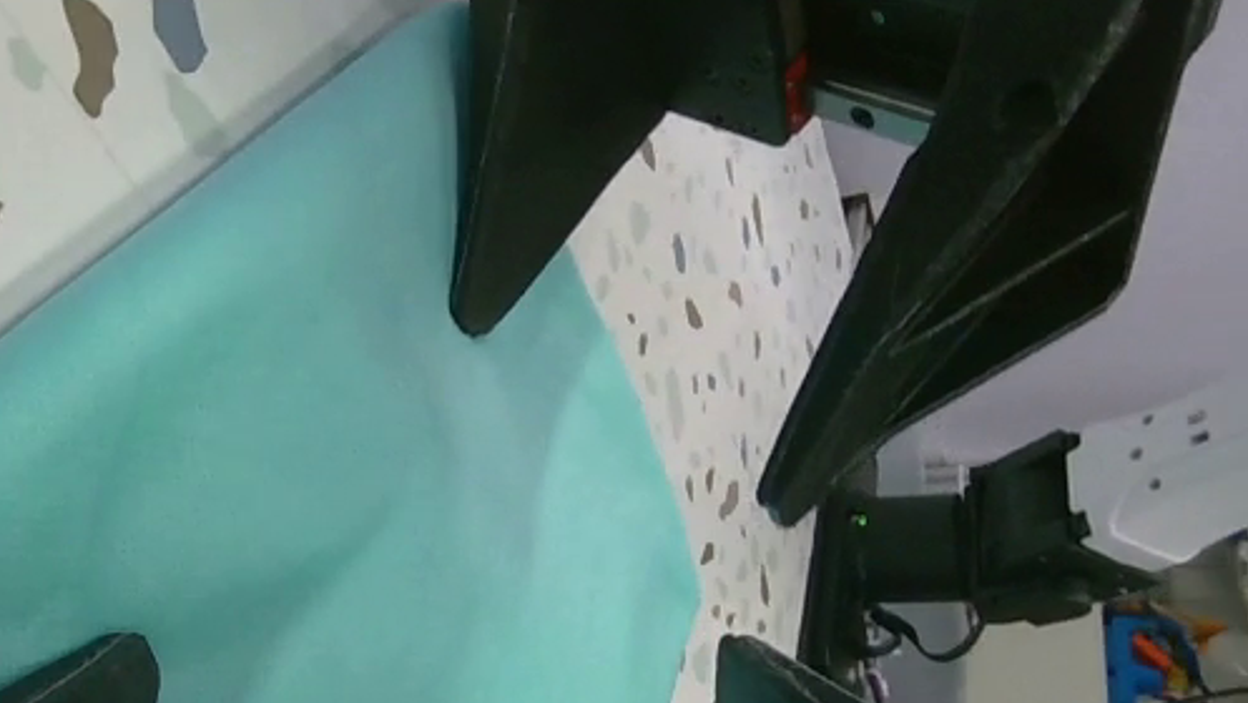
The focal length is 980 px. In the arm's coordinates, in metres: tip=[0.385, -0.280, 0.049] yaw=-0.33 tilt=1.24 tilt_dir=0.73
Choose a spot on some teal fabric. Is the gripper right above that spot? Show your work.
Teal fabric: at (390, 541)
Where the gripper would land: (269, 649)
Offset right in the image ≈ 0.032 m
Offset up in the image ≈ 0.021 m
Image right, in the arm's axes = (cos(yaw), sin(yaw)) = (cos(-0.33), sin(-0.33)) = (0.946, -0.324)
Image up, in the arm's axes = (-sin(yaw), cos(yaw)) = (0.324, 0.946)
Move = offset right * image right + offset up * image up = 0.032 * (0.946, -0.324) + 0.021 * (0.324, 0.946) = (0.037, 0.009) m
New position = tip + move = (0.385, -0.280) + (0.037, 0.009) = (0.422, -0.271) m
Distance to move = sqrt(0.037^2 + 0.009^2) = 0.038 m
Lined up (within 0.02 m)? 0.038 >= 0.02, so no
